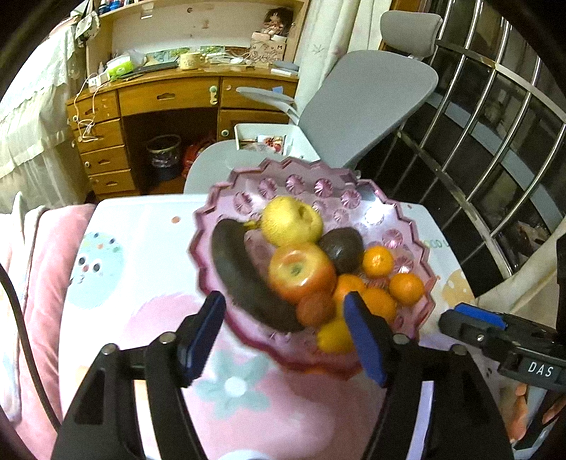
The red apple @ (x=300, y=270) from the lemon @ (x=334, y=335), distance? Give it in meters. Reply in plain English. The lemon @ (x=334, y=335) lies at a distance from the red apple @ (x=300, y=270) of about 0.066 metres.
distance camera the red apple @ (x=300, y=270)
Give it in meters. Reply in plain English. The red apple @ (x=300, y=270) lies at roughly 0.194 metres from the camera.
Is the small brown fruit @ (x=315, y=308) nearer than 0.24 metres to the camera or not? Yes
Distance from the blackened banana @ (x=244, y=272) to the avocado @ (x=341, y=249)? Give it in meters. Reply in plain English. A straight line from the avocado @ (x=341, y=249) to the blackened banana @ (x=244, y=272) would be 0.113 metres long.
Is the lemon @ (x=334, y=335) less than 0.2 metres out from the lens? Yes
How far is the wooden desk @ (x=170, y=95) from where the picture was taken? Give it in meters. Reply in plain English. The distance between the lens and the wooden desk @ (x=170, y=95) is 0.705 metres.
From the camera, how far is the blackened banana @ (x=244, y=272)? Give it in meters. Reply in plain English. Along the camera's viewing axis, the blackened banana @ (x=244, y=272) is 0.170 metres out.
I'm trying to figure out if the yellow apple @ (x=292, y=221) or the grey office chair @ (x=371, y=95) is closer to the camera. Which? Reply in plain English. Comparing how far the yellow apple @ (x=292, y=221) and the grey office chair @ (x=371, y=95) are from the camera, the nearer is the yellow apple.
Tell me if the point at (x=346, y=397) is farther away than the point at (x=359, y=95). No
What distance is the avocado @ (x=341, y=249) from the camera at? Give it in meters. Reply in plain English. The distance from the camera to the avocado @ (x=341, y=249) is 0.231 metres.
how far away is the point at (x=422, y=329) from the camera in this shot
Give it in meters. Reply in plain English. The camera is separated from the point at (x=422, y=329) by 0.241 metres.
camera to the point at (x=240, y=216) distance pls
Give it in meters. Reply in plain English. The point at (x=240, y=216) is at a depth of 0.255 metres.
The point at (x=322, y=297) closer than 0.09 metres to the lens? No
